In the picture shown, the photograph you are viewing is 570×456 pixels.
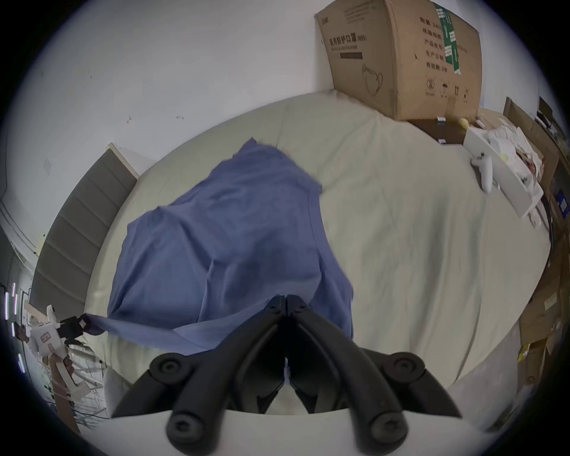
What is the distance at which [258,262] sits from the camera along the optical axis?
0.246m

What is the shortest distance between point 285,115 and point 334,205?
519 mm

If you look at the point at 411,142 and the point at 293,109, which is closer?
the point at 411,142

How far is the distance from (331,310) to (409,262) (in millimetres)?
124

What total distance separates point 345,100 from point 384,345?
2.709 feet

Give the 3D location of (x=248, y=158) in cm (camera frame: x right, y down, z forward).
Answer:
(-9.3, -18.1, 40.5)

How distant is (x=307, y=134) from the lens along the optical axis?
432mm

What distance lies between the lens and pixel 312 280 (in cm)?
20.5

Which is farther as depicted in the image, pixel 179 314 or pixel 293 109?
pixel 293 109

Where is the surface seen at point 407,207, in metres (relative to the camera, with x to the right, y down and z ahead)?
(0.202, -0.034, 0.229)

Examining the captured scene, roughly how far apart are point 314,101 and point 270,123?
0.274 m

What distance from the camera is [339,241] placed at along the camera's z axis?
0.769 feet

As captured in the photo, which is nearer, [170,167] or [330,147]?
[330,147]

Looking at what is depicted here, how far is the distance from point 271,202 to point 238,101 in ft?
2.786

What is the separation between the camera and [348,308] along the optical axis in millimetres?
179

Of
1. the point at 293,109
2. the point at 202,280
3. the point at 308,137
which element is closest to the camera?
the point at 202,280

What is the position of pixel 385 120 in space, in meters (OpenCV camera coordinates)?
(0.317, -0.337, 0.397)

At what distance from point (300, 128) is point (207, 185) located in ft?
1.079

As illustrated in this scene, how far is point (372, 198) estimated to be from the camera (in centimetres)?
25.9

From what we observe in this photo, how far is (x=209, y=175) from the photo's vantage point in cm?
43.0

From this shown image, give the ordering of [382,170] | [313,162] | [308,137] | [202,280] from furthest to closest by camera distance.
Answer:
[308,137] → [313,162] → [382,170] → [202,280]

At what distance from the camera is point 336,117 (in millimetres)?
467

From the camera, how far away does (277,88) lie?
2.401 ft
